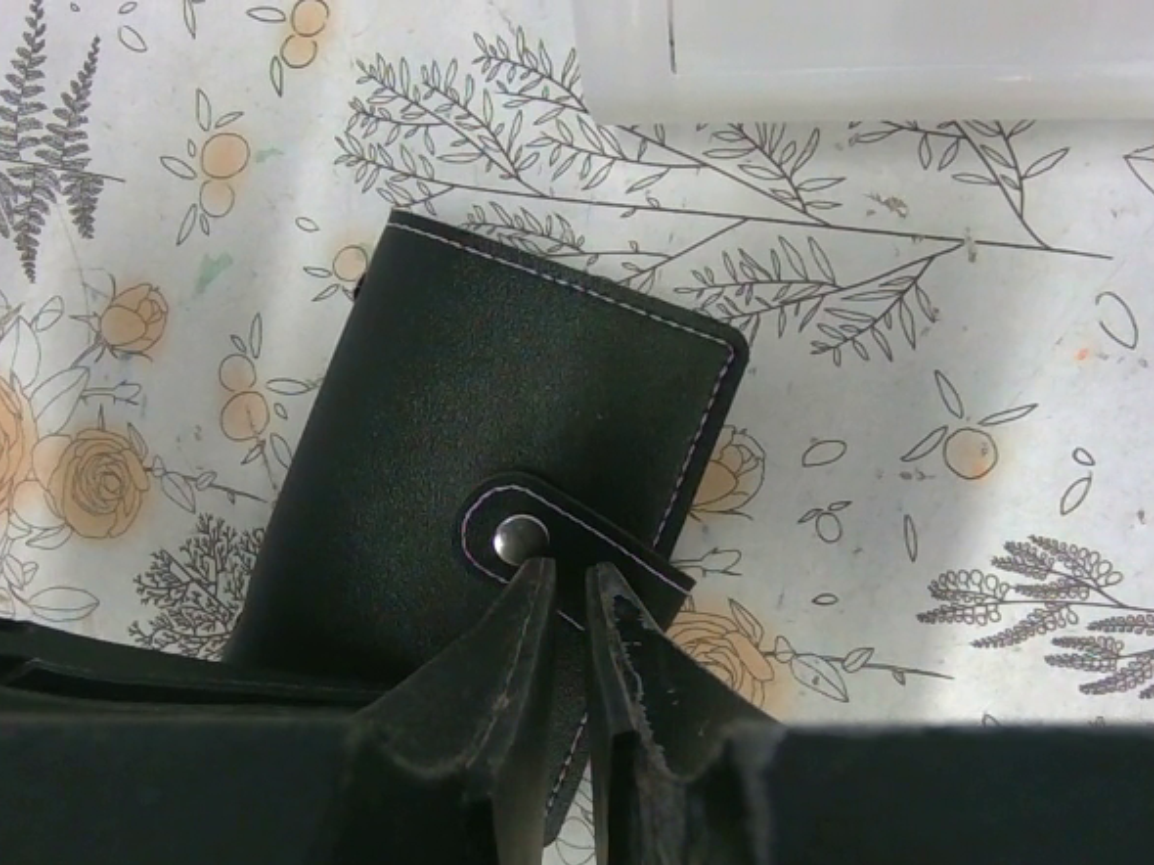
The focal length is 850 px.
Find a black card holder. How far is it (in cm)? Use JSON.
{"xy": [527, 390], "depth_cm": 15.6}
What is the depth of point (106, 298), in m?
0.200
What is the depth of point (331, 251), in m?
0.185
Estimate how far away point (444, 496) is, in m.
0.160
